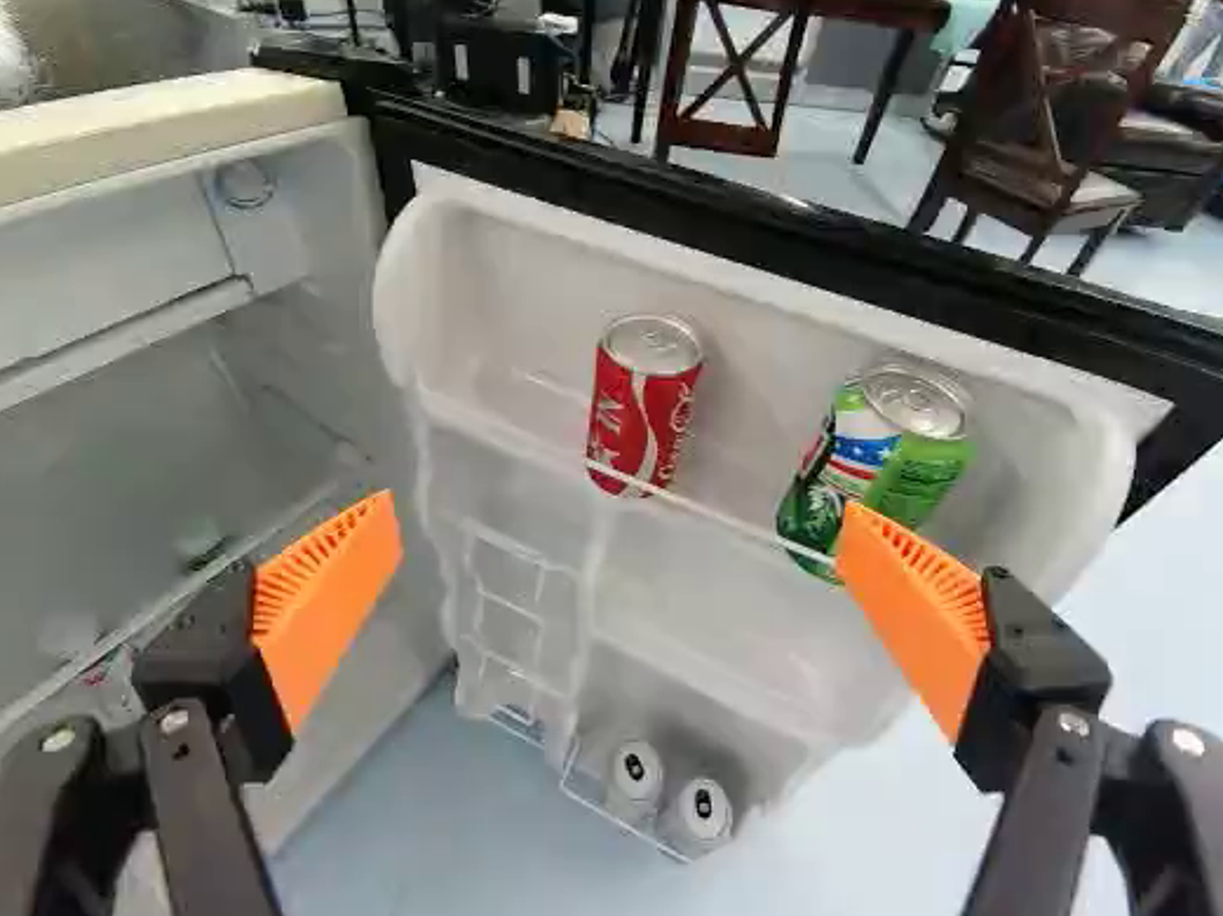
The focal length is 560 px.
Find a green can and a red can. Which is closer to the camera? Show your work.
Green can: pixel (907, 473), depth ≈ 24.7 cm
Red can: pixel (646, 405), depth ≈ 28.9 cm
Comparison: 24.7 < 28.9
Answer: green can
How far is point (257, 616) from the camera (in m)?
0.12
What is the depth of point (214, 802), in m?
0.09
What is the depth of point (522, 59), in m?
1.44
